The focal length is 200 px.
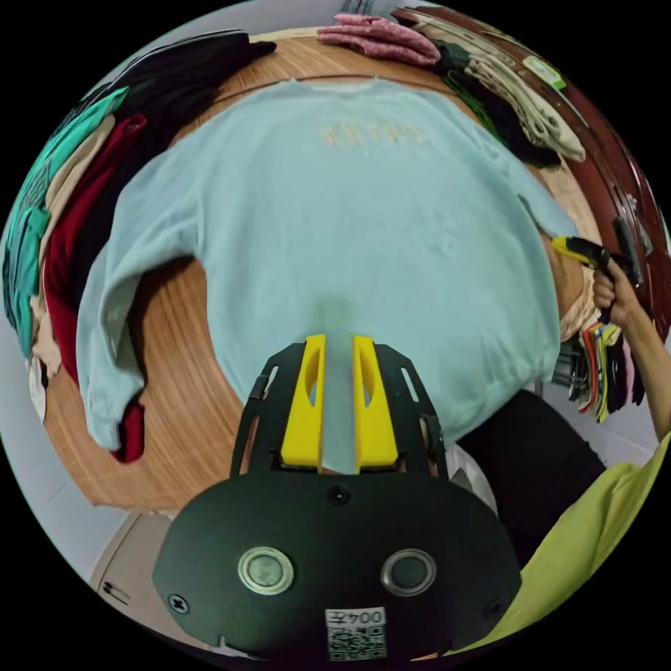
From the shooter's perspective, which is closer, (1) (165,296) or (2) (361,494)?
(2) (361,494)

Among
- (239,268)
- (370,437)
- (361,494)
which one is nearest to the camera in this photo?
(361,494)

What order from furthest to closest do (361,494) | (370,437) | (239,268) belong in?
1. (239,268)
2. (370,437)
3. (361,494)

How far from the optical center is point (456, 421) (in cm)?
25.9

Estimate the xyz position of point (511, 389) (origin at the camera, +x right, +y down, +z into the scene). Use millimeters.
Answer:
(311, 86, 263)

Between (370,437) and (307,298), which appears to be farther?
(307,298)

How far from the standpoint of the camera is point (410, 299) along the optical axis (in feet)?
0.796

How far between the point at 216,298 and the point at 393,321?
0.729ft

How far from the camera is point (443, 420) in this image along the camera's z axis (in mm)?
255

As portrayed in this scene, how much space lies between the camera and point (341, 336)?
0.780ft

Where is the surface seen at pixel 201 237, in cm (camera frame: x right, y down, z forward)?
(-17.4, -13.3, 19.6)

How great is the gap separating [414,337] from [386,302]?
59 mm

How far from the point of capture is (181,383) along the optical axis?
9.18 inches

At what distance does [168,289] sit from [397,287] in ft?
1.095

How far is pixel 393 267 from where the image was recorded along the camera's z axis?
23.4cm

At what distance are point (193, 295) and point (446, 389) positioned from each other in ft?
1.271

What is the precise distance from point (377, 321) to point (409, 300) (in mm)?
54

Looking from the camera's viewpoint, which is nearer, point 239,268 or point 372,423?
point 372,423

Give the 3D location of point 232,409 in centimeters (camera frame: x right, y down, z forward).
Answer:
(-15.0, 9.7, 24.7)

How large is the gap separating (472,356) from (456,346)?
33 mm

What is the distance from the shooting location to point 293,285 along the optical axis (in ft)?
0.737

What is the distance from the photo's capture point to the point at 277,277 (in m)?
0.219

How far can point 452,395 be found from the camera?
254 mm
